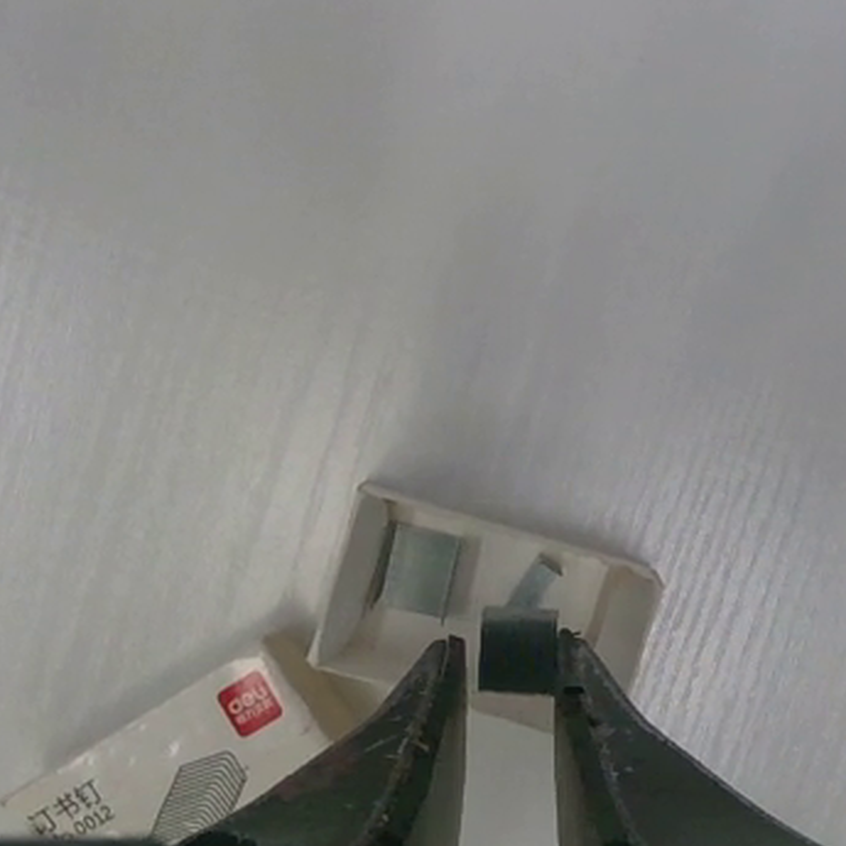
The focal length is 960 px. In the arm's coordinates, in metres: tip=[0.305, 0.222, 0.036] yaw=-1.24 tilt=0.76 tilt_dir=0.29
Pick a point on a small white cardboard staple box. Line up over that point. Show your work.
Small white cardboard staple box: pixel (369, 641)
Spot straight below the gripper: (510, 658)
Offset right in the image ≈ -0.024 m
Offset up in the image ≈ -0.001 m
Image right, in the arm's axes = (cos(yaw), sin(yaw)) = (cos(-1.24), sin(-1.24)) = (0.325, -0.946)
Image up, in the arm's axes = (-sin(yaw), cos(yaw)) = (0.946, 0.325)
Move = offset right · image right + offset up · image up = -0.024 · (0.325, -0.946) + (-0.001) · (0.946, 0.325) = (-0.009, 0.022) m
Target = tip + move = (0.305, 0.222) + (-0.009, 0.022) = (0.296, 0.244) m
Distance to move = √((-0.009)² + 0.022²) = 0.024 m
Lined up before the move (within 0.02 m)? 0.024 ≥ 0.02, so no
